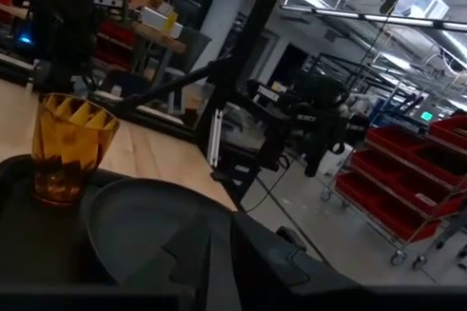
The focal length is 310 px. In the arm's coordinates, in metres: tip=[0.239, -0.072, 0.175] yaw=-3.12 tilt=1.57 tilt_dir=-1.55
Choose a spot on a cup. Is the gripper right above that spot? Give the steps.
Cup: at (70, 146)
Going straight down, the gripper lands: below the image
Gap right in the image: about -0.119 m
Gap up in the image: about 0.227 m
Image right, in the arm's axes = (cos(yaw), sin(yaw)) = (cos(-3.12), sin(-3.12)) = (-1.000, -0.022)
Image up, in the arm's axes = (-sin(yaw), cos(yaw)) = (0.022, -1.000)
Move = gap right * image right + gap up * image up = -0.119 * (-1.000, -0.022) + 0.227 * (0.022, -1.000) = (0.124, -0.224) m
Goal = tip + move = (0.239, -0.072) + (0.124, -0.224) = (0.363, -0.296) m
Length of the move = sqrt(0.124^2 + (-0.224)^2) = 0.256 m
Lined up (within 0.02 m)? 0.256 >= 0.02, so no
